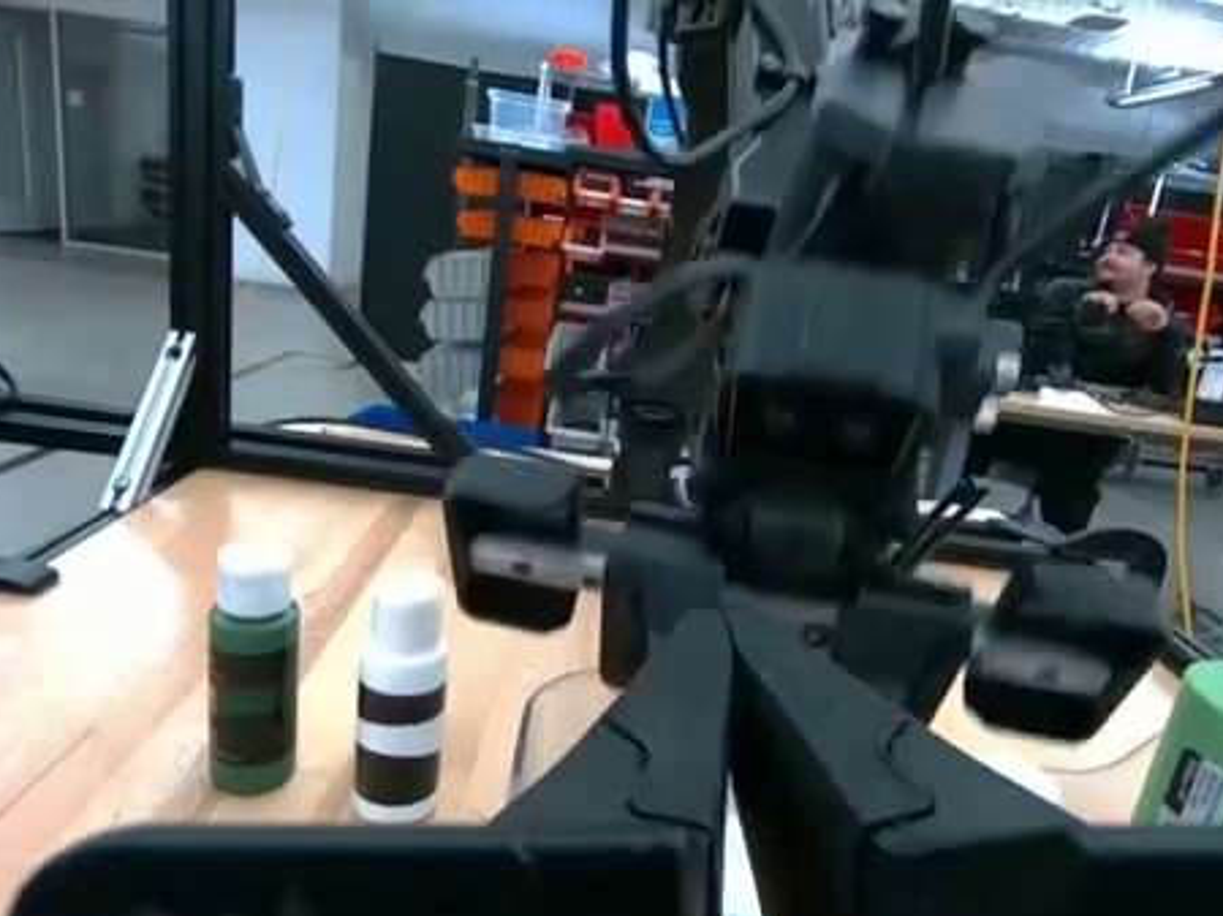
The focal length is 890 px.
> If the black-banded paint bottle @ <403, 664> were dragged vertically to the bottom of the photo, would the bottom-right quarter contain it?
no
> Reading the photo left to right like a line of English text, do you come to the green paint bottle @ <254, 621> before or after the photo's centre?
before
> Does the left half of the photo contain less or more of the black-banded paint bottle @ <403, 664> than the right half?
more
